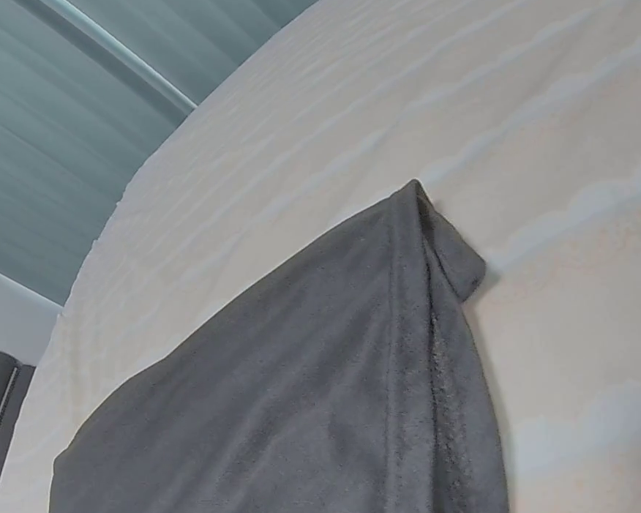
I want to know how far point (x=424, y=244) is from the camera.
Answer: 14.6cm
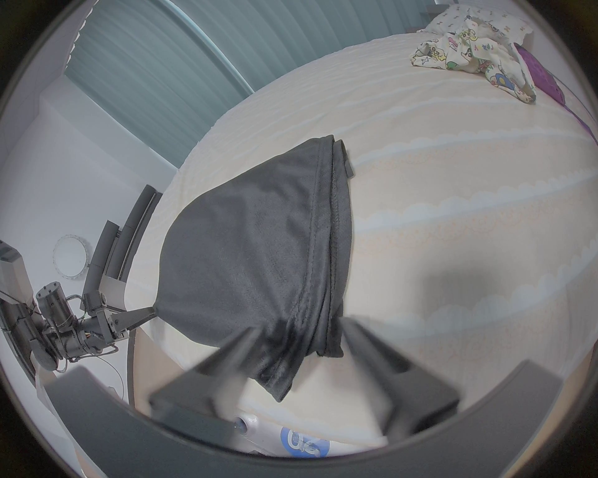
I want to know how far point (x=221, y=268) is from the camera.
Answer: 18.4cm
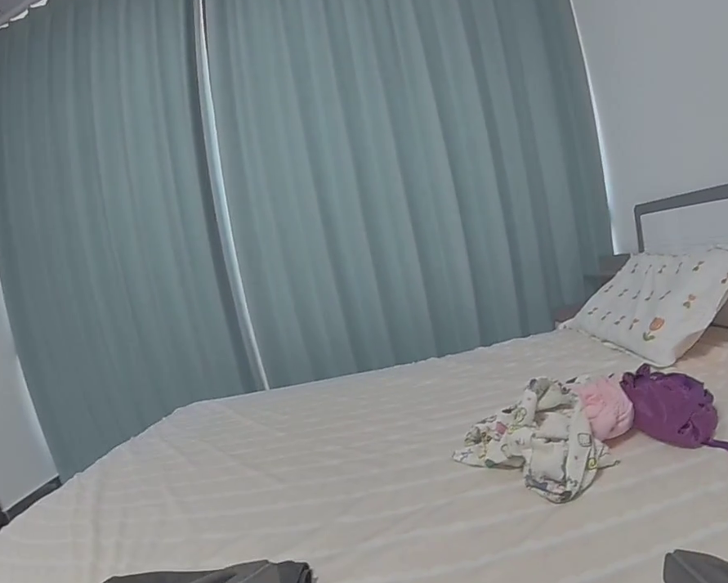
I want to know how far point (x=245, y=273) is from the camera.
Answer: 204.2cm
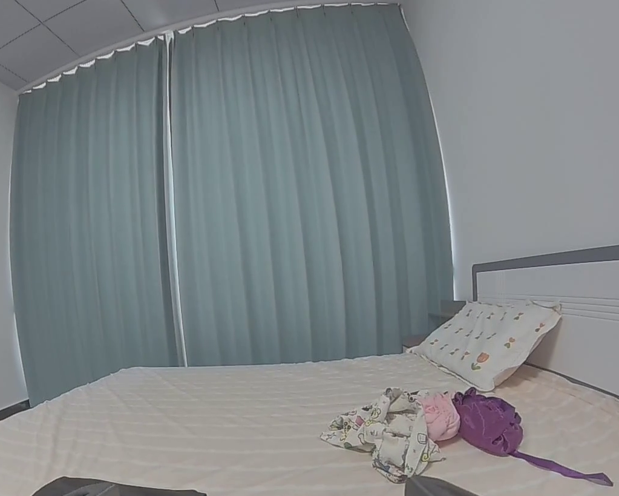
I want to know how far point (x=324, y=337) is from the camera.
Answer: 191.7cm
